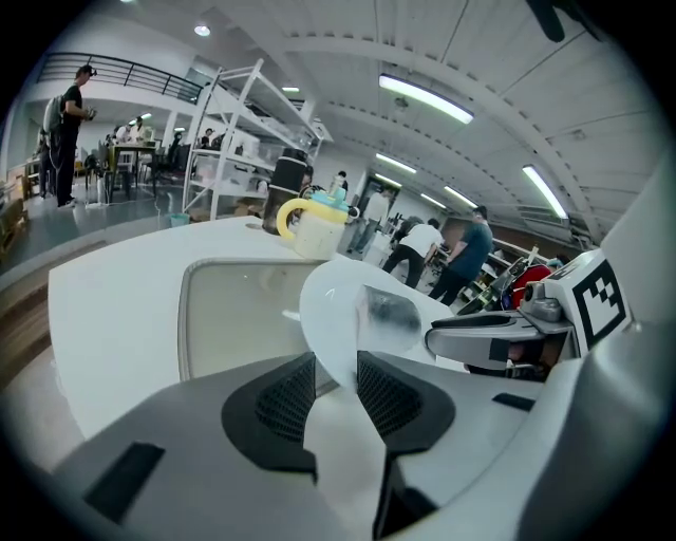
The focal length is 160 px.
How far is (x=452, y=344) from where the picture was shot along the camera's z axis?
11.6 centimetres

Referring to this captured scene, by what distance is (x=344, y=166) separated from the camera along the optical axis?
4.584 metres

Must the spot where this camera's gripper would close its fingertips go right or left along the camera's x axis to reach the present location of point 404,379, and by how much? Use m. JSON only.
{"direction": "right", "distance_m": 0.023}

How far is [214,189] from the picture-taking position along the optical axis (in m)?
1.176

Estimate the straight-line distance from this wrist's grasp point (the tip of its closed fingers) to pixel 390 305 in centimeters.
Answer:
5.4

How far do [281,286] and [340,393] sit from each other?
0.183m

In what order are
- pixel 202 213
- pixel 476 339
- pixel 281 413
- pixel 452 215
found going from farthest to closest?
pixel 452 215
pixel 202 213
pixel 476 339
pixel 281 413

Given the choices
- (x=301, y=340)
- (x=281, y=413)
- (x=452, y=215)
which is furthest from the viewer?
(x=452, y=215)

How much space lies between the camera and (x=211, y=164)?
46.31 inches

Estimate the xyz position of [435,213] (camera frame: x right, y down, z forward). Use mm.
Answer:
(3316, -1981, 4708)

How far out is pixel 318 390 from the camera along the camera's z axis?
0.139 m

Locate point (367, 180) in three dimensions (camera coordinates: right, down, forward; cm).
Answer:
(99.1, -308.3, 483.2)

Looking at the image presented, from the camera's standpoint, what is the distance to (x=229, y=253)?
0.281 m

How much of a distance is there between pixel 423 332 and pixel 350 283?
0.091 metres

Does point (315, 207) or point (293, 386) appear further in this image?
point (315, 207)

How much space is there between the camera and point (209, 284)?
195 mm

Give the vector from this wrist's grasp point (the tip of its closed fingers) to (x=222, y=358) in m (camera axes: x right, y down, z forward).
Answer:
(-0.121, 0.031, 0.016)

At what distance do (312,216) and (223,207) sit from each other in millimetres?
1749

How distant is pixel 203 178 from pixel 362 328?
2.087 meters

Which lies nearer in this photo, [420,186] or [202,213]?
[202,213]

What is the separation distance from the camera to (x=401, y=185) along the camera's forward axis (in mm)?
4659

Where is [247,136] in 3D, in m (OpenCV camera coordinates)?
(-1.180, -1.795, 1.560)

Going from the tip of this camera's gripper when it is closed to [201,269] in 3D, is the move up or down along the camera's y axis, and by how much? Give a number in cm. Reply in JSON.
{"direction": "up", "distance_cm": 5.8}

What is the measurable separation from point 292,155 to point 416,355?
49.3cm

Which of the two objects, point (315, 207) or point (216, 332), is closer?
point (216, 332)

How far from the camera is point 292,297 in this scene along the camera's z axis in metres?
0.247

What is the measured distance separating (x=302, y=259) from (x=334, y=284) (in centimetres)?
24.7
